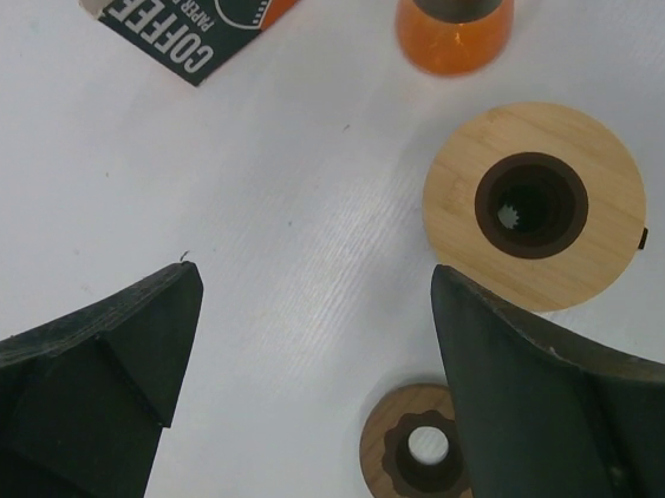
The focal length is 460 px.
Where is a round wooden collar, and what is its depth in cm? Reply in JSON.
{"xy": [533, 200], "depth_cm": 27.9}
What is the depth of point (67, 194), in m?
0.425
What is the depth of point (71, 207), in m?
0.423
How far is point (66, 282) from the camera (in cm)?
41.8
